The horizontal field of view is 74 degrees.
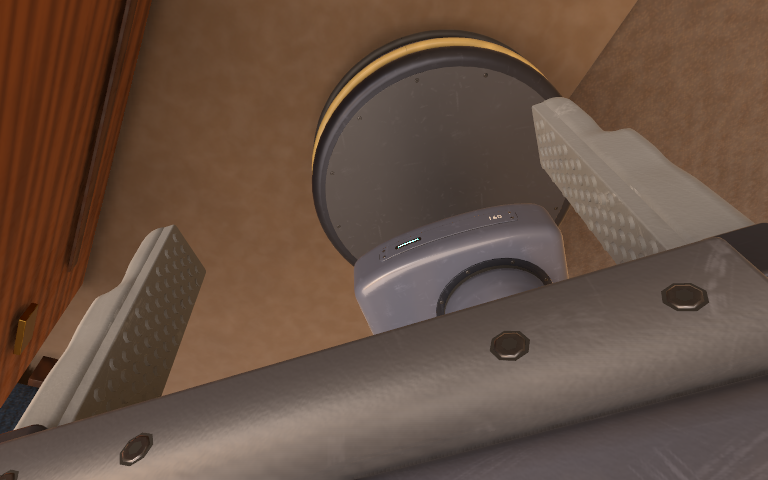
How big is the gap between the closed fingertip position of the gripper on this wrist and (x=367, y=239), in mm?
990

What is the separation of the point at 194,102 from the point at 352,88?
1.350ft

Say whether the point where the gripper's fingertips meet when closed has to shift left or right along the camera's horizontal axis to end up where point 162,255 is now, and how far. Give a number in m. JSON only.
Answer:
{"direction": "left", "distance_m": 0.054}

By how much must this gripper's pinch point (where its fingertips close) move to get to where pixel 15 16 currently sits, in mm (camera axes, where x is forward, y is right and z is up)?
(409, -401, 234)

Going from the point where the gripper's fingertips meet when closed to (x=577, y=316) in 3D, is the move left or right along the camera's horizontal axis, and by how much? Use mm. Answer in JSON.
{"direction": "right", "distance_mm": 32}

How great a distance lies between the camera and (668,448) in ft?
0.15

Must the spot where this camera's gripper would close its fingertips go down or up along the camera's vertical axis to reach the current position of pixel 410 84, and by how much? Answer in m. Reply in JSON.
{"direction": "up", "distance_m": 0.279}

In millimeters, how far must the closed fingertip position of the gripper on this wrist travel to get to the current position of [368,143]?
879

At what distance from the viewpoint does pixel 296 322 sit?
1.60 meters

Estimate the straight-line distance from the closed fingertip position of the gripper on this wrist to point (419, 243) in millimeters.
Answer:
516

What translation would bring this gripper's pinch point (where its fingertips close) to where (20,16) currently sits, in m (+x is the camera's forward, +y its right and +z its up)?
(0.419, -0.403, 0.239)

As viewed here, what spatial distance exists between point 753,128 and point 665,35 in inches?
15.73

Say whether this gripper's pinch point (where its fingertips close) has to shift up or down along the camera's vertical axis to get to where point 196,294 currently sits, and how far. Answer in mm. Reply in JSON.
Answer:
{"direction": "down", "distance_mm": 31}

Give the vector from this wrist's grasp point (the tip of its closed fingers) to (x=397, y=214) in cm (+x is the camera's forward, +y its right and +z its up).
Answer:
(95.9, 3.8, 4.2)

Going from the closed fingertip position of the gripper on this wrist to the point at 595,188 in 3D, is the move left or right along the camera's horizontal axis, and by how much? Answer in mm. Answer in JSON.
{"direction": "right", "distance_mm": 54}

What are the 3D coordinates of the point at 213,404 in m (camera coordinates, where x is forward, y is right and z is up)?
(0.069, -0.023, -0.022)

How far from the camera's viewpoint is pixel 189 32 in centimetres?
110.5

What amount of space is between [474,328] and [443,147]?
0.99 metres

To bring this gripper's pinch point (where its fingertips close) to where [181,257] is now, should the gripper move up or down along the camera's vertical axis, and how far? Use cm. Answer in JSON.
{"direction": "down", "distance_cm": 1.9}

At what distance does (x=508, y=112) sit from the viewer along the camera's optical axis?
100.2 centimetres
